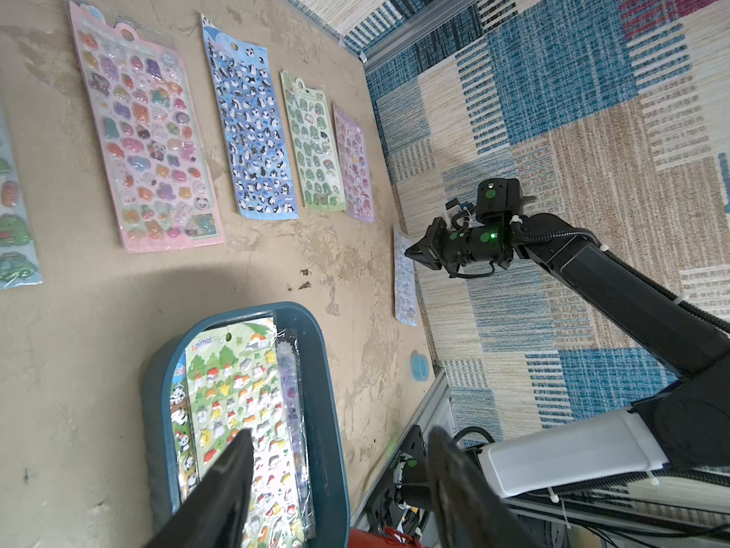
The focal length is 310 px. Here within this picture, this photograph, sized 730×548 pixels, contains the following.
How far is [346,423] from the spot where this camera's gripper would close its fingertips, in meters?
0.365

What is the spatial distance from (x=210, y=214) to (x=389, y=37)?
633 mm

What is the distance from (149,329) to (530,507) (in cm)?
82.3

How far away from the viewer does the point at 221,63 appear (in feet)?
1.115

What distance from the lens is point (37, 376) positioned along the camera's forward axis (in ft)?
0.594

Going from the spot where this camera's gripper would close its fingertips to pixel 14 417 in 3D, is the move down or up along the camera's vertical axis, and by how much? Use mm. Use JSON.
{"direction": "down", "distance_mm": 33}

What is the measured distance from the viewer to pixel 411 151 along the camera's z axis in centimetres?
72.9

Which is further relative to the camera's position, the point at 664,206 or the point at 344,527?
the point at 664,206

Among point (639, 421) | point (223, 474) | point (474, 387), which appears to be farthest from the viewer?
point (474, 387)

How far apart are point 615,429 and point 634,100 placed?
49.2 centimetres

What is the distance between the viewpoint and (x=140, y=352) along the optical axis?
9.10 inches

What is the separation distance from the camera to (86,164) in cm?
21.8

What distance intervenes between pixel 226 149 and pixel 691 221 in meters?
0.710

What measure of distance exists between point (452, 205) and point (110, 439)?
0.617 metres

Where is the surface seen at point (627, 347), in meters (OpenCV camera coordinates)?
(0.473, 0.124, 0.595)

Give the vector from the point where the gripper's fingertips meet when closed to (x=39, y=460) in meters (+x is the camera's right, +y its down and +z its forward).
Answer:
(-0.194, 0.059, 0.080)

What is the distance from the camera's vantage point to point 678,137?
1.704ft

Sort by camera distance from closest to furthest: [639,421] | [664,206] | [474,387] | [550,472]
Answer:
[639,421], [550,472], [664,206], [474,387]

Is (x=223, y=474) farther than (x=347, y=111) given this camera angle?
No

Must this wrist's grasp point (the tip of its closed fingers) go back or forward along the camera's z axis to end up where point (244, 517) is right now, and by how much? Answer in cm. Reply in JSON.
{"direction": "back", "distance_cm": 3.0}

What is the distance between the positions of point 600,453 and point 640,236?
379mm

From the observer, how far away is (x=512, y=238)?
511mm

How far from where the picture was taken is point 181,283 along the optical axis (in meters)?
0.267

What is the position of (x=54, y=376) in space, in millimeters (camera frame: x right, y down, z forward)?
(-203, 63, 187)

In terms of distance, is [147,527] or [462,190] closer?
[147,527]

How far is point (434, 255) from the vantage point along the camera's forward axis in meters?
0.585

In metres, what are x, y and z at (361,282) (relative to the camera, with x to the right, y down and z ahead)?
(-0.009, 0.013, 0.520)
